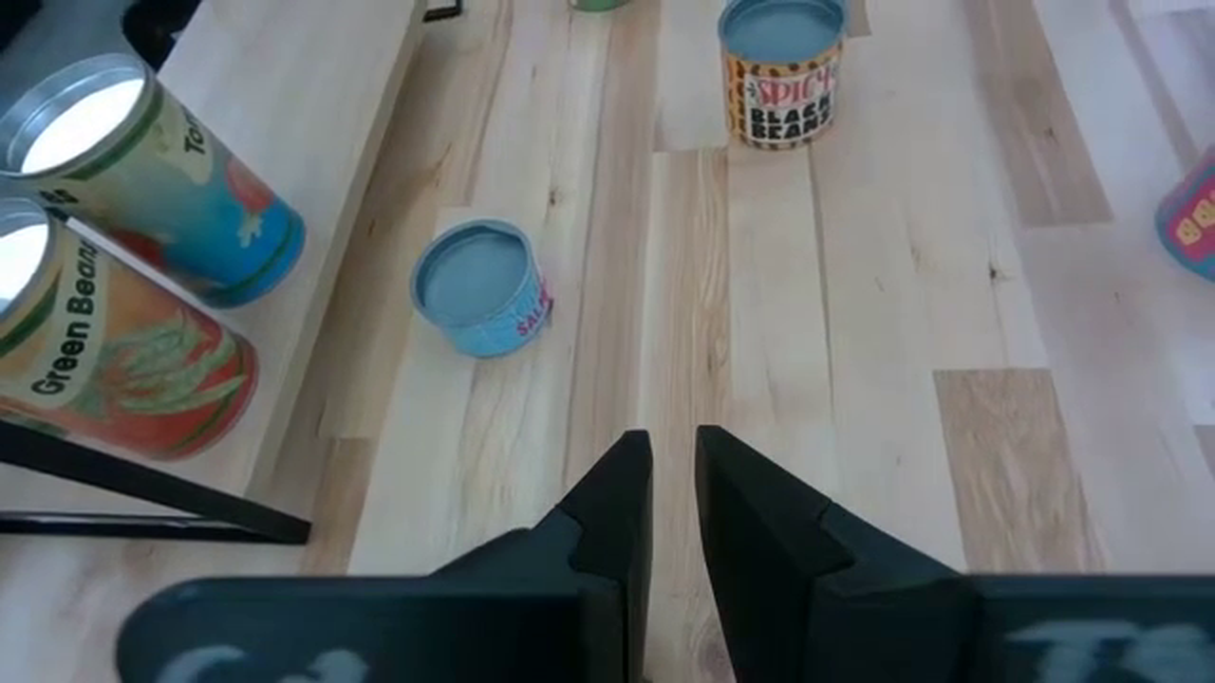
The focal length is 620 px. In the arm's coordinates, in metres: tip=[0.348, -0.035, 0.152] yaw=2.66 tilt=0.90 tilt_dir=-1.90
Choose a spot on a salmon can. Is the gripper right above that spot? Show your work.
Salmon can: at (481, 287)
Going straight down, the gripper lands at: (716, 600)
Offset right in the picture ≈ -0.105 m
Offset up in the picture ≈ 0.148 m
Picture right, in the arm's axes = (cos(yaw), sin(yaw)) = (cos(2.66), sin(2.66)) = (-0.886, 0.463)
Picture up, in the arm's axes = (-sin(yaw), cos(yaw)) = (-0.463, -0.886)
Move = offset right × picture right + offset up × picture up = -0.105 × (-0.886, 0.463) + 0.148 × (-0.463, -0.886) = (0.025, -0.180) m
Target = tip + move = (0.348, -0.035) + (0.025, -0.180) = (0.373, -0.215) m
Distance to move = √(0.025² + (-0.180)²) = 0.182 m
Lined up (within 0.02 m)? 0.182 ≥ 0.02, so no
